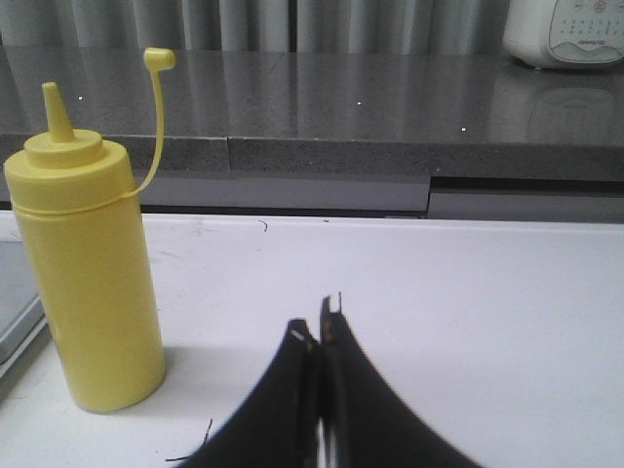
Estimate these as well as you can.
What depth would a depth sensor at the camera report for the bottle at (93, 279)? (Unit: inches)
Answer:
10.4
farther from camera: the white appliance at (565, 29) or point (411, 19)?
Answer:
point (411, 19)
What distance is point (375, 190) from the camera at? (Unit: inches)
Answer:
21.7
